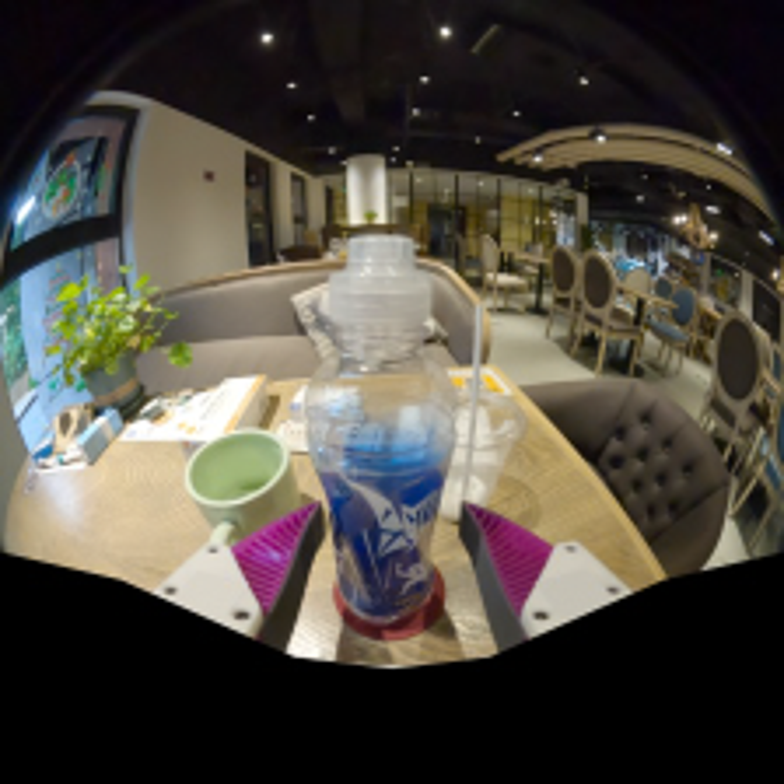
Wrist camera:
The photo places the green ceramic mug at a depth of 28.7 cm.
